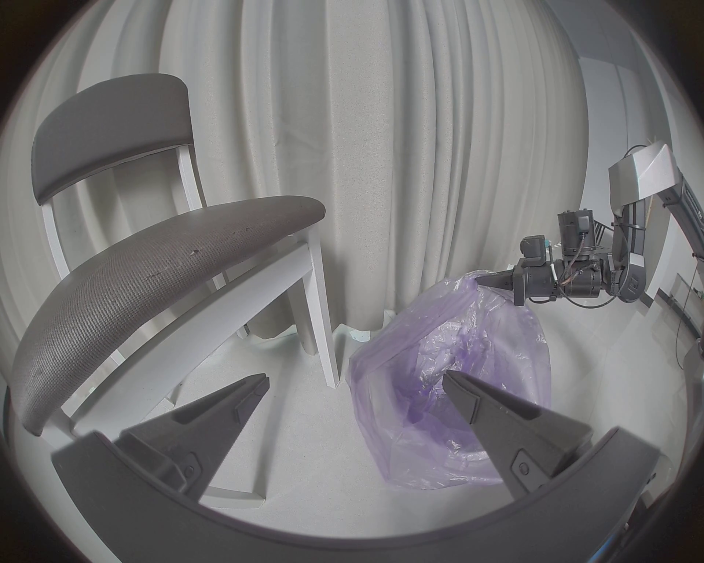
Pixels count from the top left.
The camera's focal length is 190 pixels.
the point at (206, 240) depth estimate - 11.7 cm
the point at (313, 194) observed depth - 37.0 cm
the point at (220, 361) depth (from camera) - 51.3 cm
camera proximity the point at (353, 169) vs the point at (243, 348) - The point at (353, 169)
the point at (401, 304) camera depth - 61.4 cm
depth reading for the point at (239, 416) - 6.5 cm
